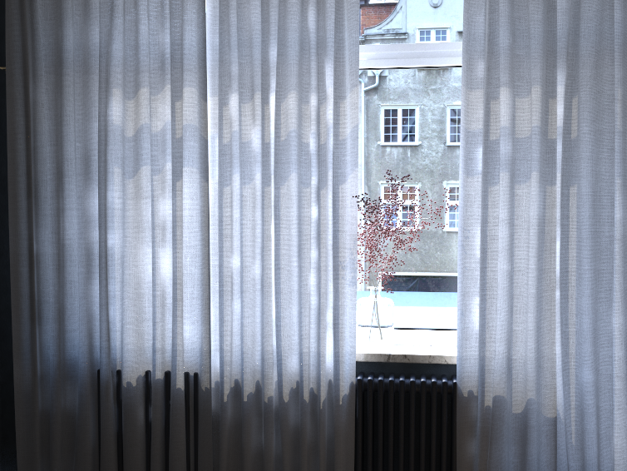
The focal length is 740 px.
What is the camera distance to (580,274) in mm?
3034

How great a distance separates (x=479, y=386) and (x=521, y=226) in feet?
2.26

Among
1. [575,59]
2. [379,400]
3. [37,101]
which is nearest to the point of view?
[575,59]

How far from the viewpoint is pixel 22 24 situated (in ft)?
11.0

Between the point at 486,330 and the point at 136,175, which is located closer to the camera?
the point at 486,330

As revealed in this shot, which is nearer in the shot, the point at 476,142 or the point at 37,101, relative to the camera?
the point at 476,142

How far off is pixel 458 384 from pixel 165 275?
1.39 metres

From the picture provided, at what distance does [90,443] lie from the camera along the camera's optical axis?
3367mm

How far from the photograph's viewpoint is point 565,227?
3.02m

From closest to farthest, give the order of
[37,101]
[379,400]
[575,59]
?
1. [575,59]
2. [379,400]
3. [37,101]

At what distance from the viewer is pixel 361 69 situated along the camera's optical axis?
3.55 metres

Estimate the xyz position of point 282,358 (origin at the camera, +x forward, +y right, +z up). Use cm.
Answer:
(319, -14, -53)

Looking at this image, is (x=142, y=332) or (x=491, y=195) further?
(x=142, y=332)

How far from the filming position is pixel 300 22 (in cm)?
318

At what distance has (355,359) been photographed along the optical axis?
3219 millimetres

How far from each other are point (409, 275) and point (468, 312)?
0.49 meters

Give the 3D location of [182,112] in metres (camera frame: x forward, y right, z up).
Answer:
(3.27, -0.58, 0.54)

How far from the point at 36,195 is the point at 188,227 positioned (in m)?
0.74

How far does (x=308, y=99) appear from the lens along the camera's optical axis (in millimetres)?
3153

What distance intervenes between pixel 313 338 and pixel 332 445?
490 millimetres

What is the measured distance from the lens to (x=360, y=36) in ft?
11.6

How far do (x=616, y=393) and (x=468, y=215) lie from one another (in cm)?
94

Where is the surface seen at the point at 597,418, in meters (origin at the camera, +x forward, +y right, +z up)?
(3.02, 1.17, -0.75)
